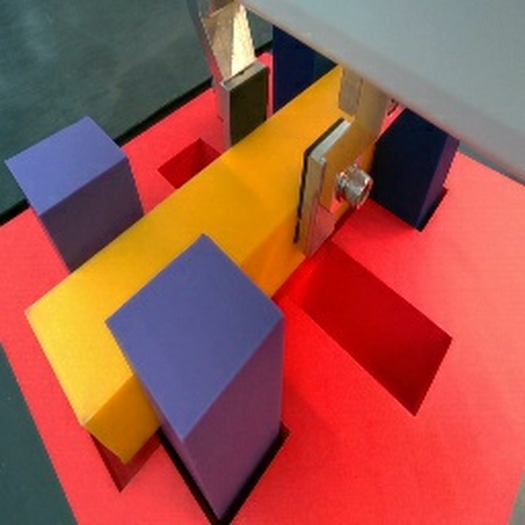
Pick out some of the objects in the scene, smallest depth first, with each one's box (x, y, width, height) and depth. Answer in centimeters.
purple block: [107, 236, 176, 281], 6.7 cm
purple block: [6, 117, 138, 154], 9.9 cm
dark blue block: [371, 109, 88, 121], 14.6 cm
dark blue block: [273, 27, 61, 84], 17.3 cm

